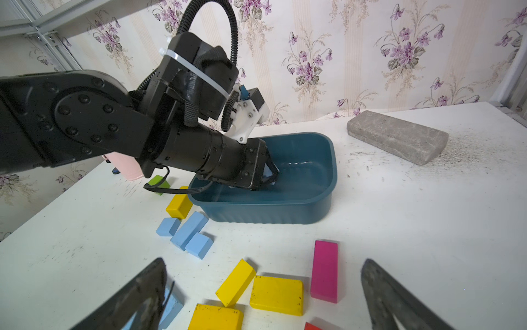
| estimated width of the pink block | 3.0 cm |
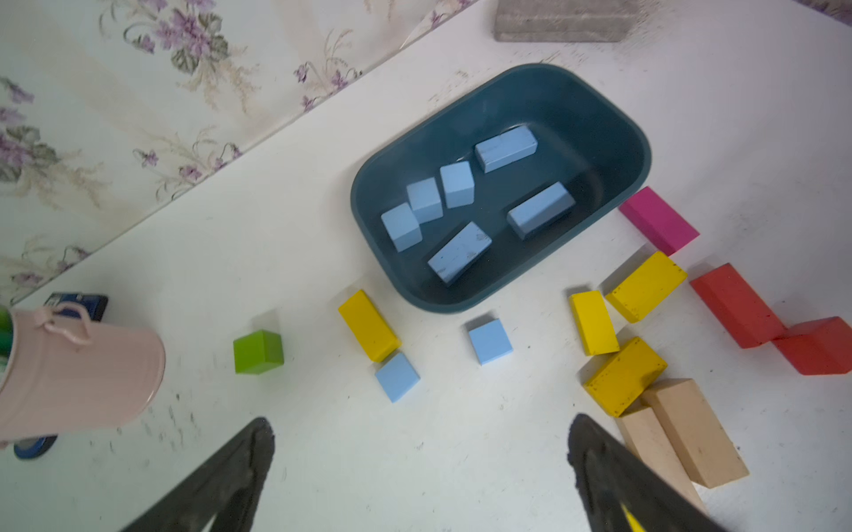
| estimated width of the loose blue cube at x=490, y=342 | 3.1 cm |
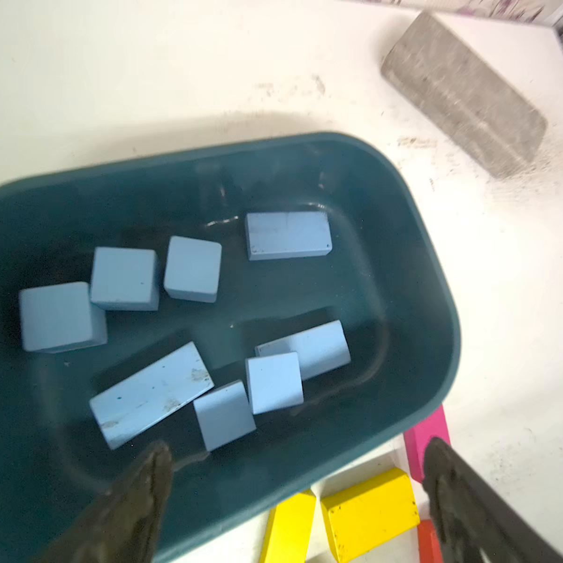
| estimated width of one of the blue building blocks | 2.9 cm |
